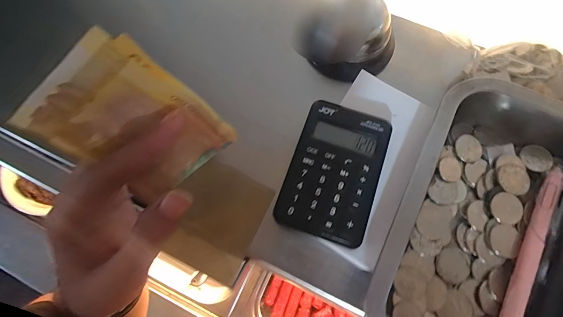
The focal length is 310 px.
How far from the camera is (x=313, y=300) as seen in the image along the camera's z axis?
67.7 cm

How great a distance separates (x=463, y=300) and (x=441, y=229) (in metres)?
0.047

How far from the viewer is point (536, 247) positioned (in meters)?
0.205

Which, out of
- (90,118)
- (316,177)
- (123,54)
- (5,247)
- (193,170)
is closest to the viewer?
(123,54)

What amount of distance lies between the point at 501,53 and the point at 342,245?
19.6cm

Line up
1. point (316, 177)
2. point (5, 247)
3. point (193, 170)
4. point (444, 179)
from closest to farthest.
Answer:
point (193, 170)
point (316, 177)
point (444, 179)
point (5, 247)

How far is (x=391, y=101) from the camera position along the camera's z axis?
23.7 centimetres

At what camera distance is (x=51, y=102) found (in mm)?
148

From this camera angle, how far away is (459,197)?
22.8 centimetres

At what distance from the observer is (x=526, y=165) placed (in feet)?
0.759

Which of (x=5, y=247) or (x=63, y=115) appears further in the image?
(x=5, y=247)

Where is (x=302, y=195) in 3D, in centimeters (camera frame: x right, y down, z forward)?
(1.4, 2.4, 20.6)

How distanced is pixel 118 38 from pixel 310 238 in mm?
209

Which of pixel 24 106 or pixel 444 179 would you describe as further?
pixel 444 179

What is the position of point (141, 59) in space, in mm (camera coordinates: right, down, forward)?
(-62, -44, 138)

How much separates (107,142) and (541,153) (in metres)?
0.301

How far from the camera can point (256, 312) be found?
66.3 centimetres

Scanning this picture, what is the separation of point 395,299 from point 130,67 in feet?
0.700

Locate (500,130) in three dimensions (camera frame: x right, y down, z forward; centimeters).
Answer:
(17.8, -2.3, 24.4)

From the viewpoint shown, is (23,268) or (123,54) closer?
(123,54)

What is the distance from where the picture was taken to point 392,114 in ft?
0.767

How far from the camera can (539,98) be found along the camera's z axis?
213 mm

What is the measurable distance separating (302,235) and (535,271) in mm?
165
